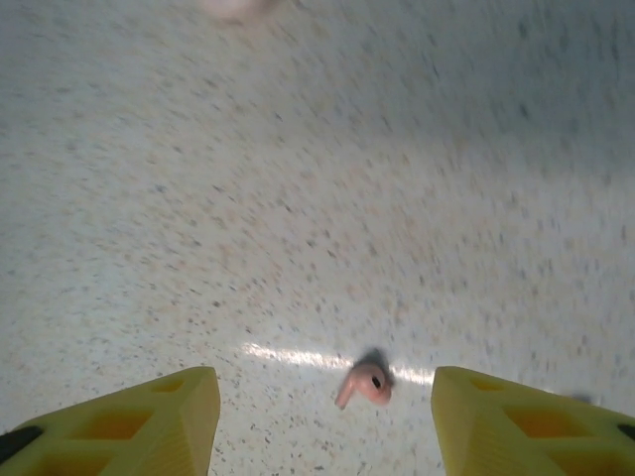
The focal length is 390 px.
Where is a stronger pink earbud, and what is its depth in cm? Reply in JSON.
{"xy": [367, 379], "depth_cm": 18.7}
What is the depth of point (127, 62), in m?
0.218
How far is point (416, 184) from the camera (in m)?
0.176
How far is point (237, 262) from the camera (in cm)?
21.5
